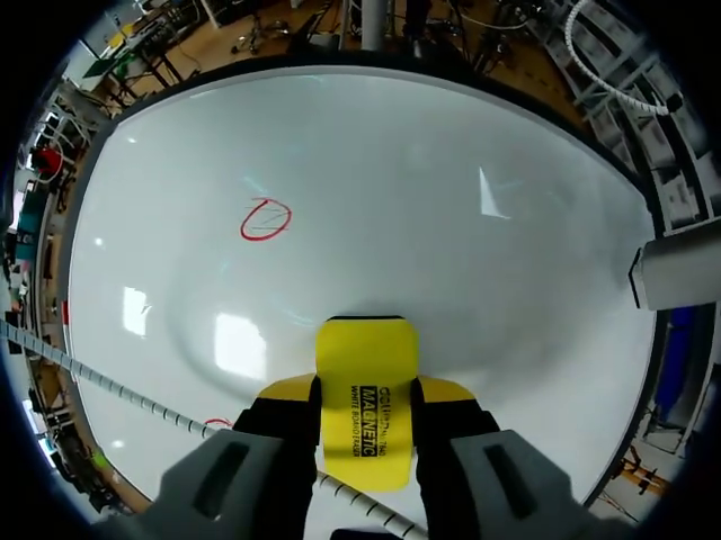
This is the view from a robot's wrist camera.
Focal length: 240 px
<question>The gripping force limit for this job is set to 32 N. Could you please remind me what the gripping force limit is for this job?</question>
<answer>32 N</answer>
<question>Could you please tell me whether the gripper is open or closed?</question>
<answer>The gripper is closed around the object it is holding.</answer>
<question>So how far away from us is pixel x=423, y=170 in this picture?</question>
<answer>5.6 in.</answer>
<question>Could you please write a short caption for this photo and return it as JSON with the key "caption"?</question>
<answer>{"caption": "A robot gripper holding a yellow eraser over a whiteboard with red marker on it"}</answer>
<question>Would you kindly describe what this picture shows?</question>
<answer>A fisheye view shows a gripper holding a yellow magnetic whiteboard eraser over a white board with red marks, in a cluttered workspace.</answer>
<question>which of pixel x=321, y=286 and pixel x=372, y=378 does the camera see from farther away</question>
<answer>Pixel x=321, y=286.</answer>
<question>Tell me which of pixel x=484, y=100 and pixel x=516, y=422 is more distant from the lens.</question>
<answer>Pixel x=484, y=100.</answer>
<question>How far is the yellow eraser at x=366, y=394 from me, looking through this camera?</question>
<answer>3.7 in.</answer>
